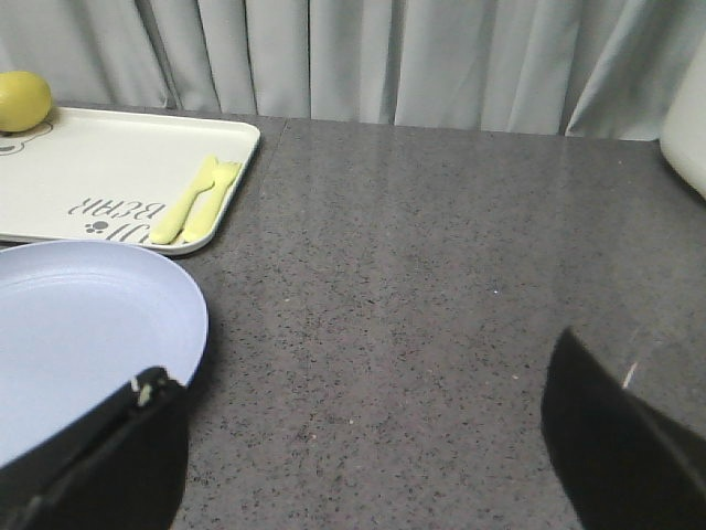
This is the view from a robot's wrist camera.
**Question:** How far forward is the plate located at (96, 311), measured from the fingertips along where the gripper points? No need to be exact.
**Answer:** Roughly 27 cm.

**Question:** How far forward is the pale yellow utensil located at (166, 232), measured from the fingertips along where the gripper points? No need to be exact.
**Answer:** Roughly 37 cm.

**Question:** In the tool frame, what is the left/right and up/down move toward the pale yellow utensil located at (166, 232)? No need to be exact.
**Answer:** Move the gripper 17 cm left and 8 cm down.

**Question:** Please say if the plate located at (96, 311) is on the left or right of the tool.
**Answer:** Left, as far as I can tell.

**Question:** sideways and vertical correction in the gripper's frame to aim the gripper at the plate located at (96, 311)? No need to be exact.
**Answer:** To line the gripper up with the plate located at (96, 311) in its own frame, it should move 19 cm left and 11 cm down.

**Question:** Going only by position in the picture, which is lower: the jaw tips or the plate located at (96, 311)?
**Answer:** In the picture, the jaw tips appear lower than the plate located at (96, 311).

